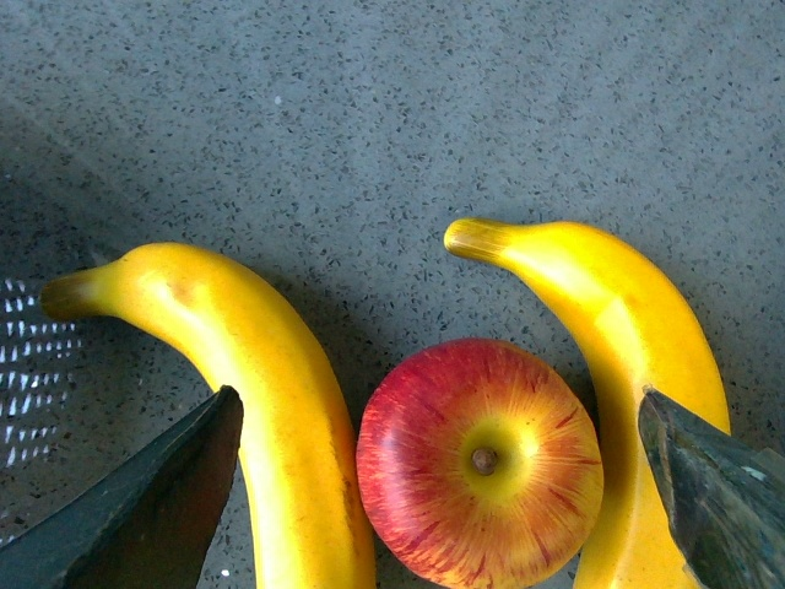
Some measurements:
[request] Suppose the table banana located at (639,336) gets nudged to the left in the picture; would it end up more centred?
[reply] yes
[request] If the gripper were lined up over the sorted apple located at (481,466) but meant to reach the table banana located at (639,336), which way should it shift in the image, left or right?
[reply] right
